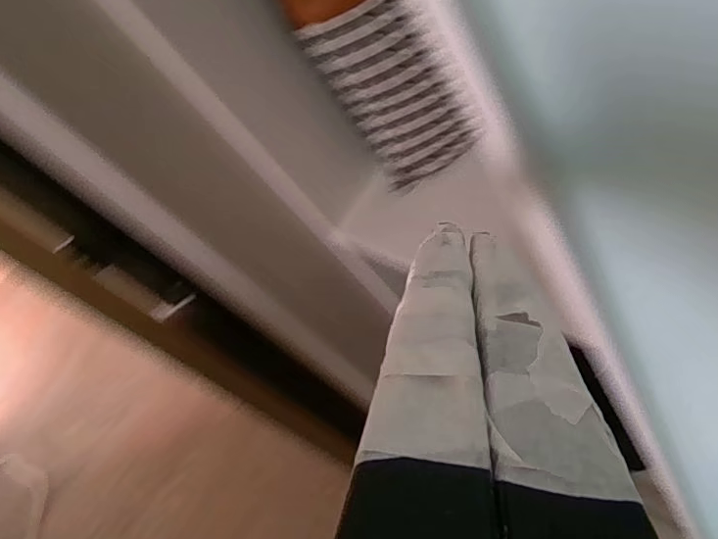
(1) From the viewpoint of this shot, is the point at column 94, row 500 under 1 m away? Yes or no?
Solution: no
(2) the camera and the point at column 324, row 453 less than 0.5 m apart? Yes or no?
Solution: no
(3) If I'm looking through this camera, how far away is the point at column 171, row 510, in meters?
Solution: Approximately 1.36 m.
